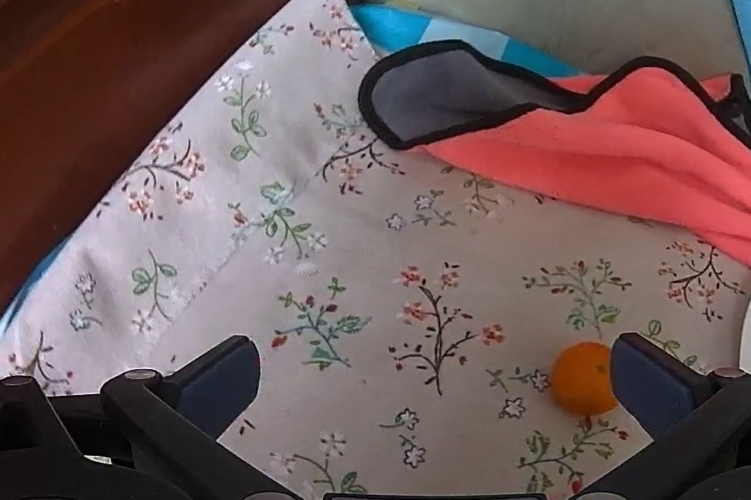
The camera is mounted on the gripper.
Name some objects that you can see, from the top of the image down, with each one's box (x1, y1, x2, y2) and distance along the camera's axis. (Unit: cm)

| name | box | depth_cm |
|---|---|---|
| blue cloth | [350, 5, 580, 78] | 36.5 |
| orange fruit | [550, 341, 618, 417] | 22.6 |

